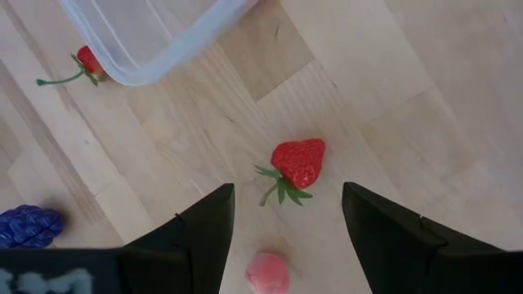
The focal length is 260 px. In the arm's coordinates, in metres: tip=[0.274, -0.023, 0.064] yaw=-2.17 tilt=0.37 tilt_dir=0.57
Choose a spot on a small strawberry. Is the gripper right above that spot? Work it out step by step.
Small strawberry: at (297, 158)
Spot straight below the gripper: (309, 161)
Gap right in the picture ≈ -0.008 m
Gap up in the picture ≈ 0.002 m
Picture right, in the arm's axes = (cos(yaw), sin(yaw)) = (cos(-2.17), sin(-2.17)) = (-0.564, -0.826)
Picture up, in the arm's axes = (-sin(yaw), cos(yaw)) = (0.826, -0.564)
Move = gap right * picture right + gap up * picture up = -0.008 * (-0.564, -0.826) + 0.002 * (0.826, -0.564) = (0.006, 0.005) m
New position = tip + move = (0.274, -0.023) + (0.006, 0.005) = (0.280, -0.018) m
Length of the move = sqrt(0.006^2 + 0.005^2) = 0.008 m
Lined up (within 0.02 m)? 0.008 < 0.02, so yes
